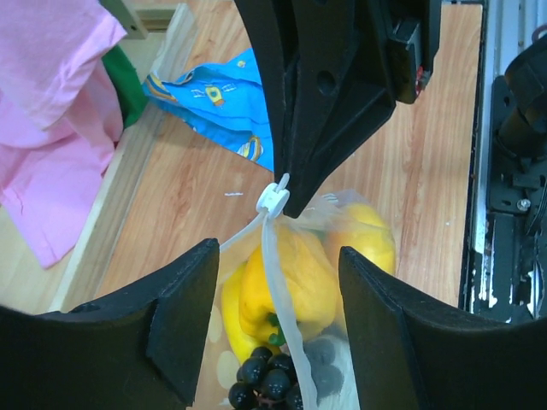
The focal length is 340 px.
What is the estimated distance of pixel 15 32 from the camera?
0.25 metres

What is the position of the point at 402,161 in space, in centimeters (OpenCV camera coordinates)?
(16.3, -6.0, 43.6)

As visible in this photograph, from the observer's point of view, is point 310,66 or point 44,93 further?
point 44,93

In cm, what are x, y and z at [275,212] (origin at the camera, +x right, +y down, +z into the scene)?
(-0.1, 0.2, 15.5)

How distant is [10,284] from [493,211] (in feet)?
2.11

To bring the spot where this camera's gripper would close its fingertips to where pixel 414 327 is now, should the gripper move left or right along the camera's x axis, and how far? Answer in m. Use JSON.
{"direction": "right", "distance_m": 0.027}

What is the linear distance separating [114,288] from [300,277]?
0.32m

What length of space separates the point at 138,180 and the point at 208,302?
0.41 m

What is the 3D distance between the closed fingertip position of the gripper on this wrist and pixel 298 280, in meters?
0.09

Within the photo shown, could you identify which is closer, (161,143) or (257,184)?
(257,184)

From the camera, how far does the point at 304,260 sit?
0.24 m

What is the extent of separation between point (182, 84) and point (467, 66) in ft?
1.33

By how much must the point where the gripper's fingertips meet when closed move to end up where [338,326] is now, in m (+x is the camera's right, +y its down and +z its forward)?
(0.044, 0.068, 0.092)

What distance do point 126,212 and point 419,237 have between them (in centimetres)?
39.6

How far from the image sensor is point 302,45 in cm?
11.9

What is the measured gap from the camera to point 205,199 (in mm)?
467

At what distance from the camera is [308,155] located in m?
0.15

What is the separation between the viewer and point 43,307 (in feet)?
1.45

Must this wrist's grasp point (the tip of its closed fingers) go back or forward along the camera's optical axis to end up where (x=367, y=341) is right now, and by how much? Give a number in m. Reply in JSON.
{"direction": "back", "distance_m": 0.052}

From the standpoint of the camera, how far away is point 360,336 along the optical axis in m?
0.10

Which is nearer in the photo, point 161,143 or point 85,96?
point 85,96

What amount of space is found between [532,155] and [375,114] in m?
0.33

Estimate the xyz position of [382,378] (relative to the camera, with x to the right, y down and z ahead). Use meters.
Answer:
(0.026, 0.043, 0.083)

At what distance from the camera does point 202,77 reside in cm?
47.7

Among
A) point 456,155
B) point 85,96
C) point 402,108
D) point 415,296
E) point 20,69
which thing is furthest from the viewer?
point 402,108

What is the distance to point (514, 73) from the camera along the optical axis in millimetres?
328

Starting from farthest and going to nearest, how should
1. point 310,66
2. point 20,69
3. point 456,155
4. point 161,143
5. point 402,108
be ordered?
point 161,143
point 402,108
point 456,155
point 20,69
point 310,66
